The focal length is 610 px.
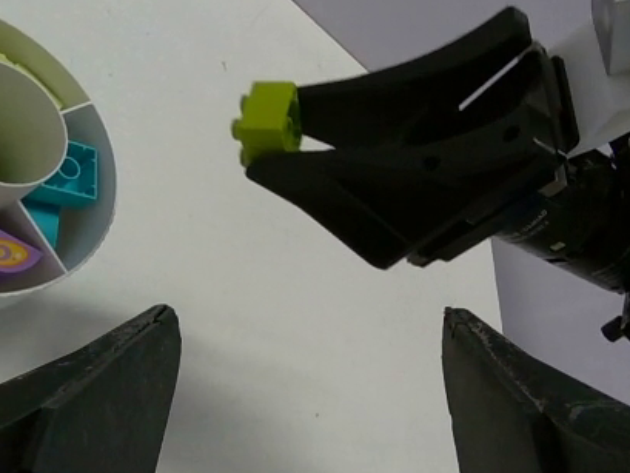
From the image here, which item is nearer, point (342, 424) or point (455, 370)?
point (455, 370)

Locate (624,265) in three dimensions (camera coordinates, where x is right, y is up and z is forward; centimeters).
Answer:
(14.9, -1.4, 28.6)

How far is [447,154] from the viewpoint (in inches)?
9.13

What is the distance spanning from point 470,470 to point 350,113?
0.633 feet

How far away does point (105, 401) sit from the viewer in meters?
0.102

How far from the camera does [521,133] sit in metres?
0.217

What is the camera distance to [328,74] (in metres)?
0.754

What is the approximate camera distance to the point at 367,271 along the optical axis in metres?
0.686

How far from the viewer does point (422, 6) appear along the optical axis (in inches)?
29.44

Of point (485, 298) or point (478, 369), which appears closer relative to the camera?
point (478, 369)

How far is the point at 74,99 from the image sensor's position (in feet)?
1.121

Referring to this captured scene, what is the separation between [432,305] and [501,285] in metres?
0.304

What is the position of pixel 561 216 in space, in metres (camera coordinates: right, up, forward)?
(0.108, 0.009, 0.261)

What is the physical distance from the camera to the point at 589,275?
11.55 inches

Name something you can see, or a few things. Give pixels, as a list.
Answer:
- teal brick (63, 174)

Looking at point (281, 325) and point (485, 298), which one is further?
point (485, 298)

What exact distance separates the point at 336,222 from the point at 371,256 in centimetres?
2.4

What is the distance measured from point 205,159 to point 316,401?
241mm
